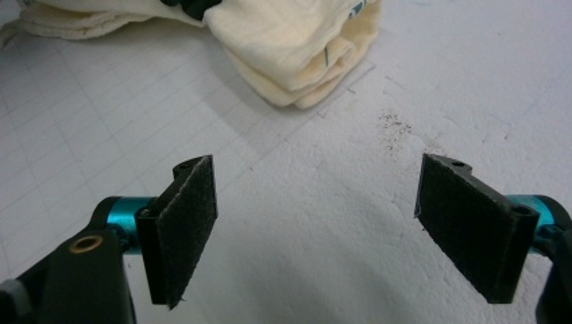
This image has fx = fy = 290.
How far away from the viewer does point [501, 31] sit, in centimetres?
17.2 cm
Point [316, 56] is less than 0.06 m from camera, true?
No
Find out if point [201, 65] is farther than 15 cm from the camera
Yes
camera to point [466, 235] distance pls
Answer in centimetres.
7.5 cm
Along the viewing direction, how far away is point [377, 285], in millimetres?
114 mm
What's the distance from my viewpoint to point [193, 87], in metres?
0.187 m
